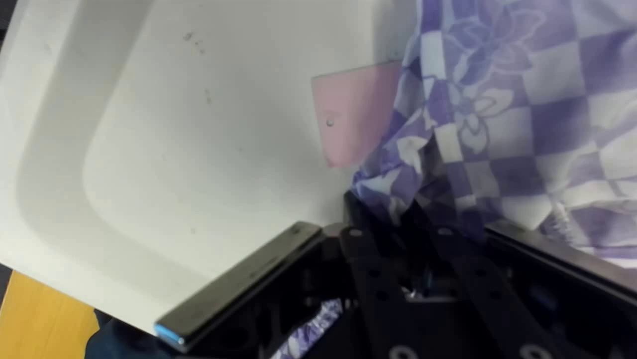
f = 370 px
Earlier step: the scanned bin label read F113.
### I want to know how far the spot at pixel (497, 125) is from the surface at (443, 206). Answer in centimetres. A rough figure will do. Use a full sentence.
In the real scene, the spot at pixel (497, 125) and the surface at (443, 206) are separated by 4cm, point to point.

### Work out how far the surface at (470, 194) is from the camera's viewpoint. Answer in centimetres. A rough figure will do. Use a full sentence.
The depth of the surface at (470, 194) is 13cm.

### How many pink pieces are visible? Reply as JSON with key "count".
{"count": 1}

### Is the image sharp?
No, the image looks somewhat soft and blurry.

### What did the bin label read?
F113

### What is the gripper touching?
It is gripping a purple and white checkered cloth with a floral pattern.

